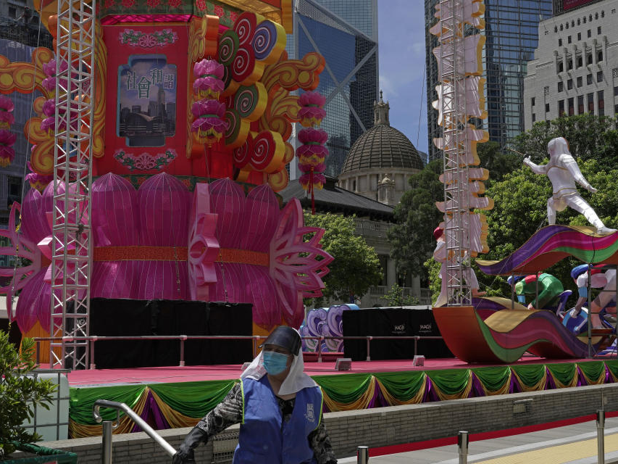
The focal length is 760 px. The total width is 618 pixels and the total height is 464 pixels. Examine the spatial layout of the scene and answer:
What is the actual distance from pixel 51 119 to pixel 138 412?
17.4 m

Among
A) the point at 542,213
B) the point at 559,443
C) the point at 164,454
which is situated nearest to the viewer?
the point at 164,454

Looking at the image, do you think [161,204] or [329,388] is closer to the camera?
[329,388]

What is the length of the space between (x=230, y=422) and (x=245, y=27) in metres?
24.2

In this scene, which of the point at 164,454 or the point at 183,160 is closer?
the point at 164,454

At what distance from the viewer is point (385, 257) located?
241ft

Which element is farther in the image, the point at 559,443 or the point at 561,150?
the point at 561,150

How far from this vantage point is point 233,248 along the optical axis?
1097 inches

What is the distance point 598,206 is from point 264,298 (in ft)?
77.6

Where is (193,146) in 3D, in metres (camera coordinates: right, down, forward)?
(-4.07, -3.01, 26.94)

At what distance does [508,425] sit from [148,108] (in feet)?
58.7

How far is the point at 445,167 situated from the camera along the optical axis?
2665cm

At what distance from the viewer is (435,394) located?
1552 cm

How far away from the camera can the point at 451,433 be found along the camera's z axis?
14.8 metres

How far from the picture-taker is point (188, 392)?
11.9 metres

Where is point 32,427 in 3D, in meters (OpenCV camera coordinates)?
(-3.58, 2.53, 9.90)

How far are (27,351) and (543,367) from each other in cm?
1493

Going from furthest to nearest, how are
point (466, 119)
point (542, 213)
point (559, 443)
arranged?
1. point (542, 213)
2. point (466, 119)
3. point (559, 443)

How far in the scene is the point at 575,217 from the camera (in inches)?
1663

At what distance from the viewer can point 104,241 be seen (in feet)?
87.5

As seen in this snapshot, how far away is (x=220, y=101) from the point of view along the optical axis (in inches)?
1105

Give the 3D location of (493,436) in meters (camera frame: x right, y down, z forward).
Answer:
(3.62, 4.01, 14.94)

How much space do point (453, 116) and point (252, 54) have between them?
24.5 ft
